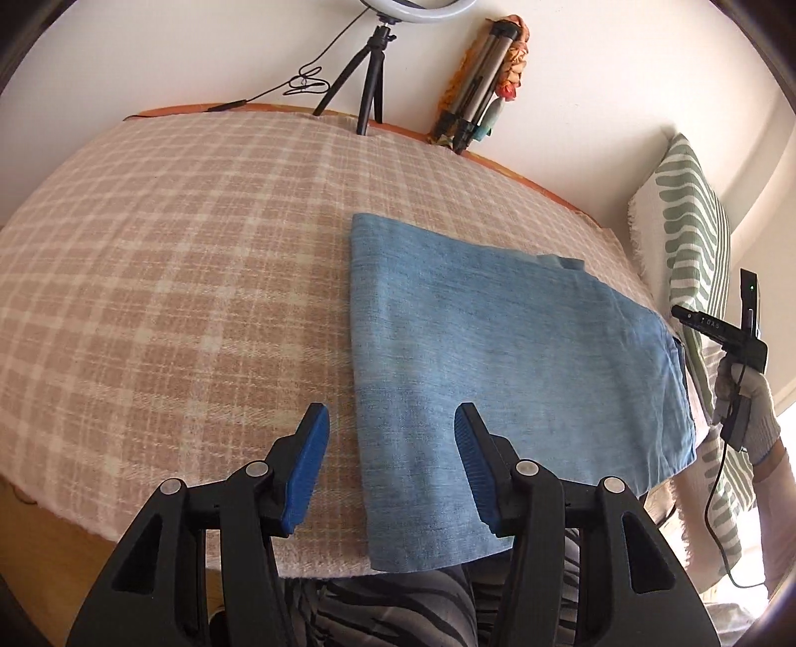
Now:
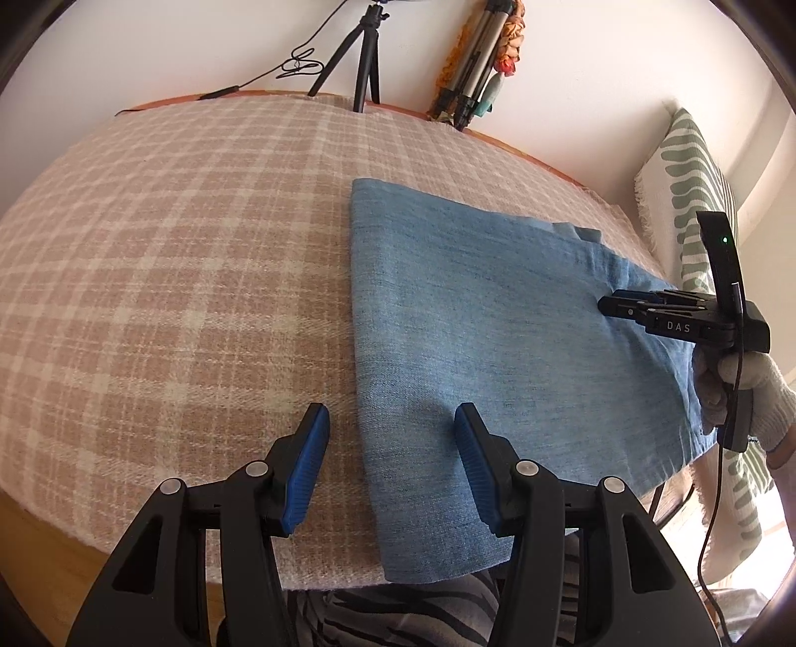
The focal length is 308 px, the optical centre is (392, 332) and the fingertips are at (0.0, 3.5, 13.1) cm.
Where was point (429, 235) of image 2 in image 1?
[419, 271]
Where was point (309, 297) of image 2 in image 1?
[312, 328]
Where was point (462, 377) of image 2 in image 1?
[449, 398]
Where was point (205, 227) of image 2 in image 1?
[217, 254]
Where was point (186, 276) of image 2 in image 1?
[202, 303]
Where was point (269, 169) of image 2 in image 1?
[275, 197]
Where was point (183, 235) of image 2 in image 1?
[197, 262]
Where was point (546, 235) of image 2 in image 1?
[531, 266]
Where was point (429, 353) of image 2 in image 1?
[418, 379]
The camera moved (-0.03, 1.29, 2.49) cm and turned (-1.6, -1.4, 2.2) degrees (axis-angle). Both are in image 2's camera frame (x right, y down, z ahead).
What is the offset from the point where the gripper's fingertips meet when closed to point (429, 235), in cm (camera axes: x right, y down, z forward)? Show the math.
Match in image 1: (419, 271)
Lens distortion: too large to triangulate
Estimated depth ≈ 19.2 cm
Right of the camera ≈ 2.4 cm
Down from the camera ≈ -6.3 cm
Offset = (right, down, depth) - fingertips = (2.4, -6.3, 19.2) - (0.0, 3.5, 13.1) = (2.4, -9.8, 6.1) cm
Would the fingertips close on that exact spot? no
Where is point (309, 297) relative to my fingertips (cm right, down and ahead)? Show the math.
Match in image 1: (312, 328)
Lens distortion: too large to triangulate
Estimated depth ≈ 15.6 cm
Right of the camera ≈ -4.4 cm
Down from the camera ≈ -1.8 cm
Offset = (right, down, depth) - fingertips = (-4.4, -1.8, 15.6) - (0.0, 3.5, 13.1) = (-4.4, -5.3, 2.5) cm
Would the fingertips close on that exact spot? no
